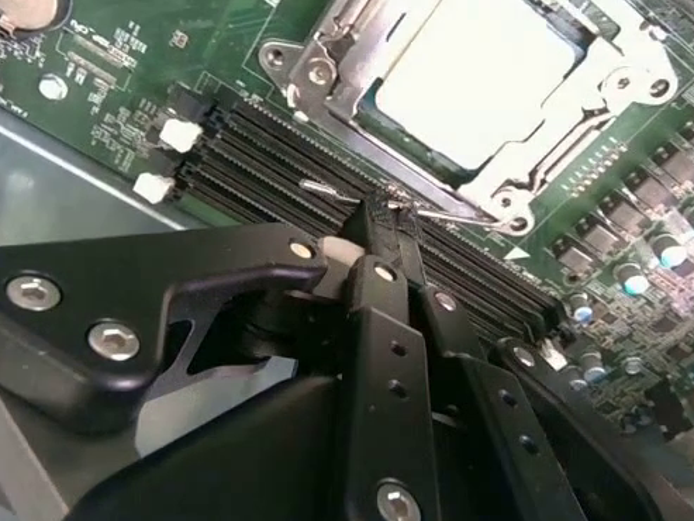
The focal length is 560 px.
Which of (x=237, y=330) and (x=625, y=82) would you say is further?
(x=625, y=82)

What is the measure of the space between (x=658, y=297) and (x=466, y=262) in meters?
0.073

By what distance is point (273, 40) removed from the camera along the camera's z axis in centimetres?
15.7

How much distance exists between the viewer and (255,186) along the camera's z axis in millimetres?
179

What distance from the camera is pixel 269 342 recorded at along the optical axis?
10.8cm

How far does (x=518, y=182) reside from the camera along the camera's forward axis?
17.4 centimetres

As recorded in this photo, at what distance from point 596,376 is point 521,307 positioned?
0.145 ft

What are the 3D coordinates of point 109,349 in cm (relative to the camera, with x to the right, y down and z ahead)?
(-2.9, 1.1, 6.8)

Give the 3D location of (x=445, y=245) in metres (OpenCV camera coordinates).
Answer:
(0.033, -0.005, 0.189)

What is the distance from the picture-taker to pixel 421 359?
93 millimetres

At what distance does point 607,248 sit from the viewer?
18.2 cm

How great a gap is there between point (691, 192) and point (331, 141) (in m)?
0.115

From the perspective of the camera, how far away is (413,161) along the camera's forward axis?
0.172 meters

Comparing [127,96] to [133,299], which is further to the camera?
[127,96]

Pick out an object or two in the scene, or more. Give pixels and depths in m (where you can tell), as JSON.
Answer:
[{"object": "cpu cover", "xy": [611, 62], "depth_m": 0.149}, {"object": "thin wire locking lever", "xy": [446, 217]}]

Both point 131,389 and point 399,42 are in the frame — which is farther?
point 399,42

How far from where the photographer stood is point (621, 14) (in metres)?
0.147

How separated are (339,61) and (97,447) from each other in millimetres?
120
